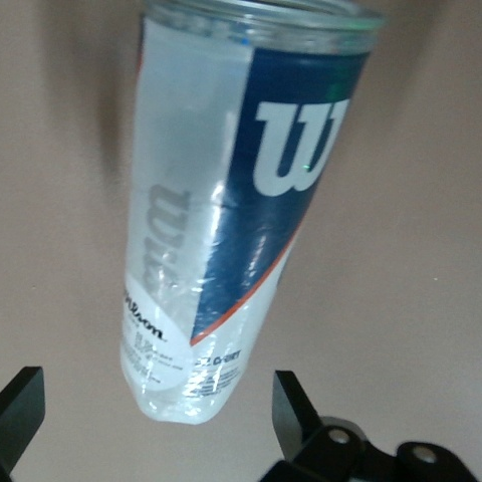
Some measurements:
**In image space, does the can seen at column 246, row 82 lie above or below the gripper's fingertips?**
Above.

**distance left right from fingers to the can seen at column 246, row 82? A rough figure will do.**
Right by 3 cm.

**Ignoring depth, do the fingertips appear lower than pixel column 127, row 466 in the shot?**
No.

